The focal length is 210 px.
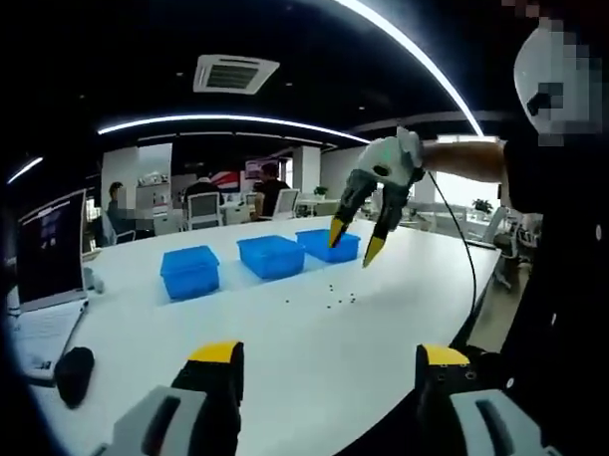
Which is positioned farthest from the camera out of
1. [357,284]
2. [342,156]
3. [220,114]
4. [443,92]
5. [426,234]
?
[342,156]

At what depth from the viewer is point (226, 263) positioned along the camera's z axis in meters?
0.530

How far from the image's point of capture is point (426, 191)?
14.689ft

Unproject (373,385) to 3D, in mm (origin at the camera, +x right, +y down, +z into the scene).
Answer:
(64, 152, 154)

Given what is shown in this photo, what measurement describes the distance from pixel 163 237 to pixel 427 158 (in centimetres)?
112.0

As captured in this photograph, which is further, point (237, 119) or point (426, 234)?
point (237, 119)

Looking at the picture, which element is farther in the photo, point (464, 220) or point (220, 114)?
point (220, 114)

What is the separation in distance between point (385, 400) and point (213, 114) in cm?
409.4

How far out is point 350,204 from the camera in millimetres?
311

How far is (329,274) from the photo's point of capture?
44.9cm

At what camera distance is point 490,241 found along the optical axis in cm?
110.6

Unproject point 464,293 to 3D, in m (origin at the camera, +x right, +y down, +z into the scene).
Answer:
(0.320, 0.123, 0.315)

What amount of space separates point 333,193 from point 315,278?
5.246m

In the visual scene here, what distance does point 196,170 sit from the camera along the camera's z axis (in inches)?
180.98

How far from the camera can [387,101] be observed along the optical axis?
292.7cm

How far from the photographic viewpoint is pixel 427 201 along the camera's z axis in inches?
176.22

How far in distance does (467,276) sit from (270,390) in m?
0.501

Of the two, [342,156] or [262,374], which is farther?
[342,156]

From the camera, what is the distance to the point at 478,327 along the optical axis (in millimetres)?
1059

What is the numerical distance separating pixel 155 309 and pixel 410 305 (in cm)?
44.4

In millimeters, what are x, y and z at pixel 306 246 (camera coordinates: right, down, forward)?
(6, 53, 603)

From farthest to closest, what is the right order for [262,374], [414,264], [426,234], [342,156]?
[342,156], [426,234], [414,264], [262,374]

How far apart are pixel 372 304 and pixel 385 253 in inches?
12.64
